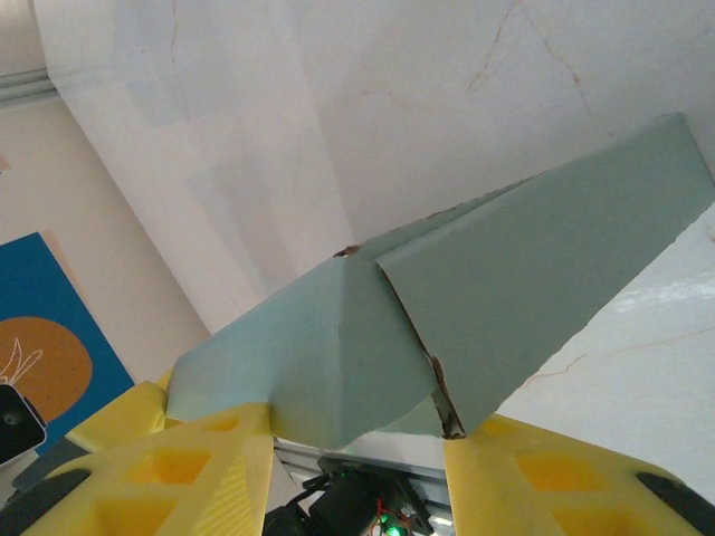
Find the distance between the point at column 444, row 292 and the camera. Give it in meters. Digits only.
0.08
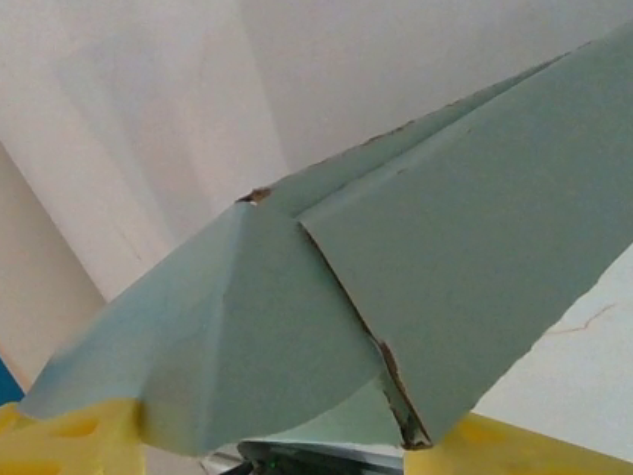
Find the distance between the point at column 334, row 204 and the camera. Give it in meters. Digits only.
0.08
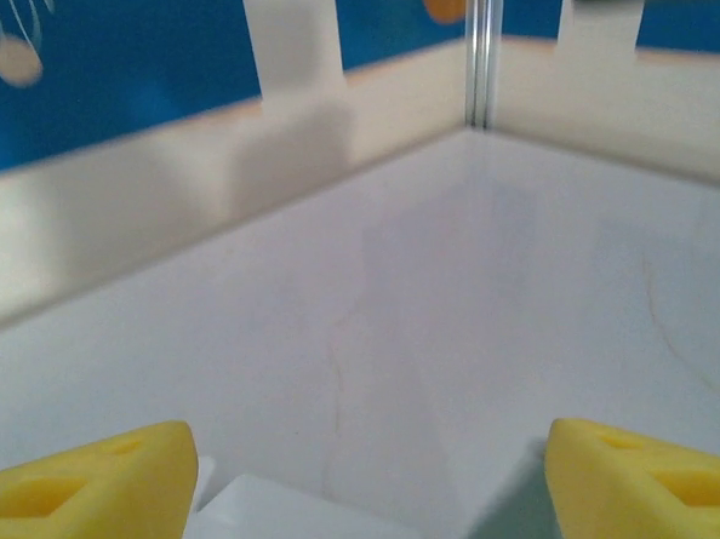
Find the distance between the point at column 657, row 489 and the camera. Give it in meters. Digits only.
0.06
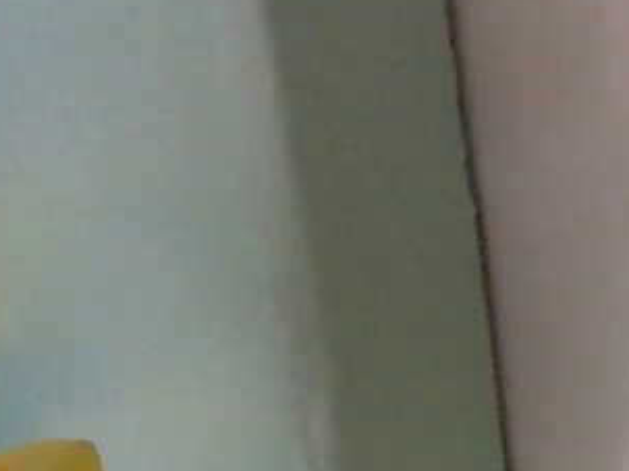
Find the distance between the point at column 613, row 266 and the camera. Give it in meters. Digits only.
0.10
